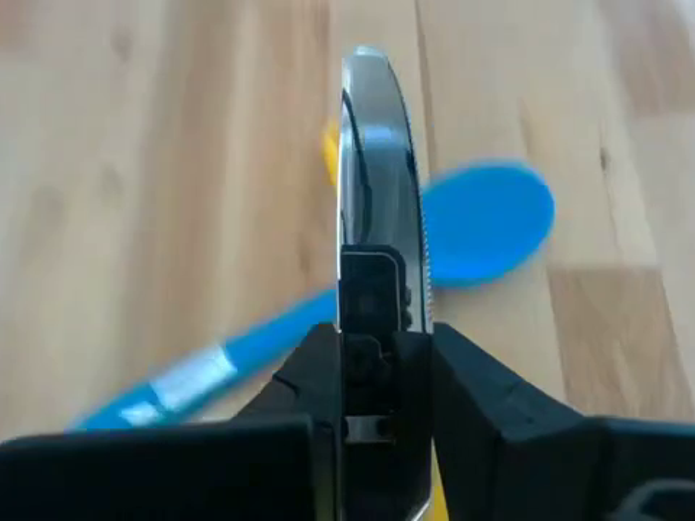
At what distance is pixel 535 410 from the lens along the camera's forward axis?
66mm

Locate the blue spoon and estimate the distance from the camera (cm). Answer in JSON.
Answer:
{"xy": [487, 238], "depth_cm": 17.1}

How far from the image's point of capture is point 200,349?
17.5 centimetres

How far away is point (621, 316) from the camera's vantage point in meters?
0.181

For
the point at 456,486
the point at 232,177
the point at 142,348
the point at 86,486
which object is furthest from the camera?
the point at 232,177

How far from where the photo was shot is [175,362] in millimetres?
173

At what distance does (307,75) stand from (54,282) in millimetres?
141

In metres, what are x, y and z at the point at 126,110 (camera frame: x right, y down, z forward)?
(-0.101, -0.068, 0.213)

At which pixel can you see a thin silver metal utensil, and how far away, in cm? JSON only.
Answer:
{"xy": [377, 172], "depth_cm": 9.8}

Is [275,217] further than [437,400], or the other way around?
[275,217]

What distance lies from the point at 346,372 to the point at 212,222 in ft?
0.404

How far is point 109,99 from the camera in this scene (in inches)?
8.48

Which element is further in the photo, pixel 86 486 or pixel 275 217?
pixel 275 217

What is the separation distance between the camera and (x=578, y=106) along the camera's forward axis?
215mm

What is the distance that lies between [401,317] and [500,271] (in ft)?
0.282

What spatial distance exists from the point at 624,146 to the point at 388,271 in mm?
170

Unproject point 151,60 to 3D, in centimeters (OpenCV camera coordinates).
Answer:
(-9.4, -9.6, 22.3)

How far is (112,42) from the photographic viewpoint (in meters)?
0.227

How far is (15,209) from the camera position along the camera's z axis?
195mm
